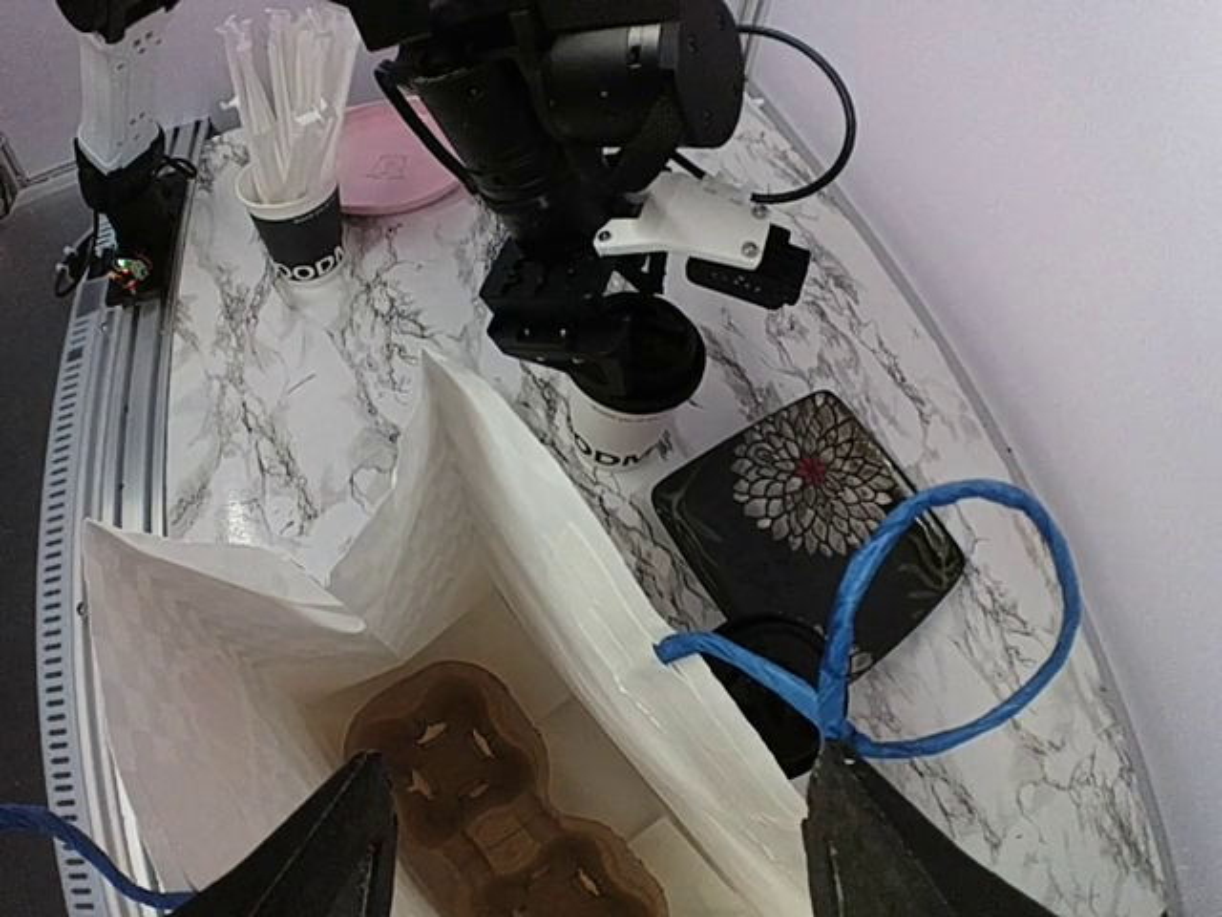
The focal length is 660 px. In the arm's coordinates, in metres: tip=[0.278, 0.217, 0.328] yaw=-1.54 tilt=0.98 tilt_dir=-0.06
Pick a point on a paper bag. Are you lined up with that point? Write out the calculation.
Paper bag: pixel (210, 753)
Going straight down, the gripper lands at: (535, 795)
Gap right in the image ≈ -0.096 m
Gap up in the image ≈ 0.001 m
Image right, in the arm's axes = (cos(yaw), sin(yaw)) = (cos(-1.54), sin(-1.54)) = (0.031, -1.000)
Image up, in the arm's axes = (-sin(yaw), cos(yaw)) = (1.000, 0.031)
Move = gap right × image right + gap up × image up = -0.096 × (0.031, -1.000) + 0.001 × (1.000, 0.031) = (-0.002, 0.096) m
New position = tip + move = (0.278, 0.217) + (-0.002, 0.096) = (0.276, 0.313) m
Length of the move = √((-0.002)² + 0.096²) = 0.096 m
Lined up (within 0.02 m)? 0.096 ≥ 0.02, so no
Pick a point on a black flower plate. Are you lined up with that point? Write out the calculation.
Black flower plate: pixel (770, 514)
Going straight down, the gripper lands at: (535, 795)
Gap right in the image ≈ 0.169 m
Gap up in the image ≈ 0.194 m
Image right, in the arm's axes = (cos(yaw), sin(yaw)) = (cos(-1.54), sin(-1.54)) = (0.031, -1.000)
Image up, in the arm's axes = (-sin(yaw), cos(yaw)) = (1.000, 0.031)
Move = gap right × image right + gap up × image up = 0.169 × (0.031, -1.000) + 0.194 × (1.000, 0.031) = (0.199, -0.163) m
New position = tip + move = (0.278, 0.217) + (0.199, -0.163) = (0.477, 0.054) m
Length of the move = √(0.199² + (-0.163)²) = 0.257 m
Lined up (within 0.02 m)? 0.257 ≥ 0.02, so no
